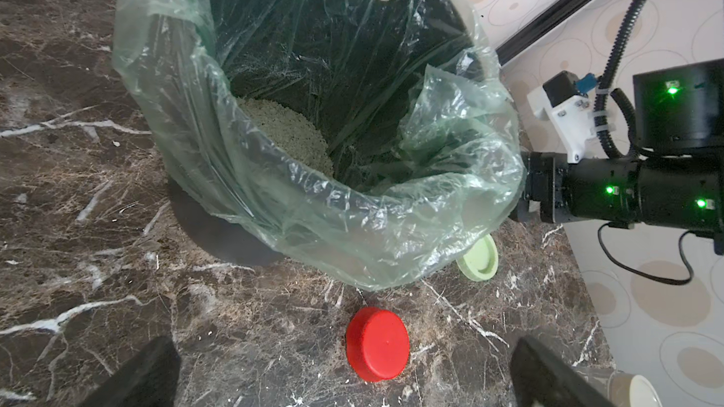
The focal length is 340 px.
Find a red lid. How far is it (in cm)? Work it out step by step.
Location: (378, 343)
Edges: (346, 344), (409, 344)
Span in the image = 409 - 346 = 63 px
True span: about 7.2 cm
Depth = focal length * true span / span in the image = 340 * 7.2 / 63 = 38.9 cm
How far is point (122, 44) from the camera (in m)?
0.143
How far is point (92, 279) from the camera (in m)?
0.289
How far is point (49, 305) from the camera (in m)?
0.270
